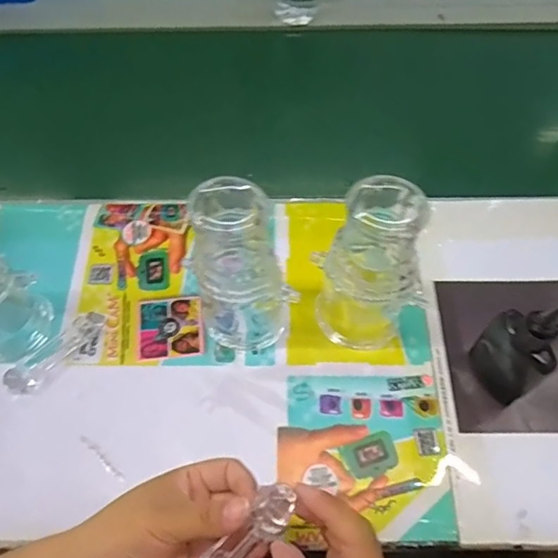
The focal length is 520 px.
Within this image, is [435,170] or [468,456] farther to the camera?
[435,170]

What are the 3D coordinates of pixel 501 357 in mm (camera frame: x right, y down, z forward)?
(186, 66, 431)

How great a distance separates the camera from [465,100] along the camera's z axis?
92.5 centimetres

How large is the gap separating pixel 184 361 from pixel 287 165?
2.065ft

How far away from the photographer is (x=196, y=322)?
1.611 feet

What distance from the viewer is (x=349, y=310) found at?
475 millimetres

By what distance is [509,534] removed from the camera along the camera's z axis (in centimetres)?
39.9

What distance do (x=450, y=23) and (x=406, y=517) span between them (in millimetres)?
716

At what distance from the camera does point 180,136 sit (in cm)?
95.0

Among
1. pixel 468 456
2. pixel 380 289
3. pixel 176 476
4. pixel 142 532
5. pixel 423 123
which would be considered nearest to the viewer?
pixel 142 532

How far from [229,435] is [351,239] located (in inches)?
7.77

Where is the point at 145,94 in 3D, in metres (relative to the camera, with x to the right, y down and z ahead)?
(-0.229, -0.318, 0.886)

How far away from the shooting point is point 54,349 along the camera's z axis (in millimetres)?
469

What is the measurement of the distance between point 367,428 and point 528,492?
0.13 metres

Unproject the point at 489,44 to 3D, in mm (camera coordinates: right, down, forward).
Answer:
(348, -388, 852)

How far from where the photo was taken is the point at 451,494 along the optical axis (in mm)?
414

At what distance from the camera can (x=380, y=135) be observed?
98.1 centimetres

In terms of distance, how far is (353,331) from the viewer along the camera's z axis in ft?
1.59

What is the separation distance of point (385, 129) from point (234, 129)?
284 mm

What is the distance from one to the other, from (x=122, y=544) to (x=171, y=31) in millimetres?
731

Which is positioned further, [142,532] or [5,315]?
[5,315]

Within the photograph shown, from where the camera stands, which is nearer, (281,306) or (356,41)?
(281,306)

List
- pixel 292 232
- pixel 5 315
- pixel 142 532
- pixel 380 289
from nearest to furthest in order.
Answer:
pixel 142 532 → pixel 380 289 → pixel 5 315 → pixel 292 232
